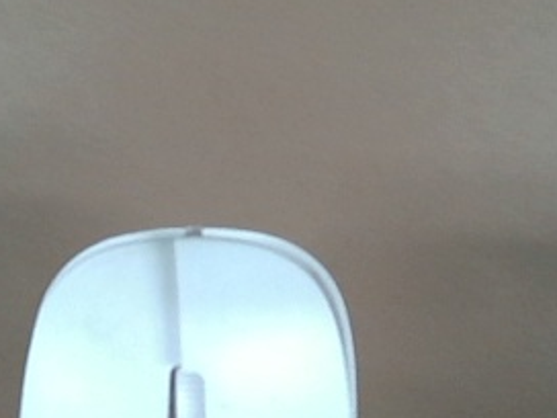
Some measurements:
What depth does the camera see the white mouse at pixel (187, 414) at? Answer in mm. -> 125 mm
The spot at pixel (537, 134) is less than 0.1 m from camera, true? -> No
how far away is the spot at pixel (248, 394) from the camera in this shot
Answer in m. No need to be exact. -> 0.12 m
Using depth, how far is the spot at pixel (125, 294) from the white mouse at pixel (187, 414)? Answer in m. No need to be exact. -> 0.02 m
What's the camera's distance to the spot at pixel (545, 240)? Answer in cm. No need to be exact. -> 28 cm
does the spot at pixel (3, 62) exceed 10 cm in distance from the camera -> Yes
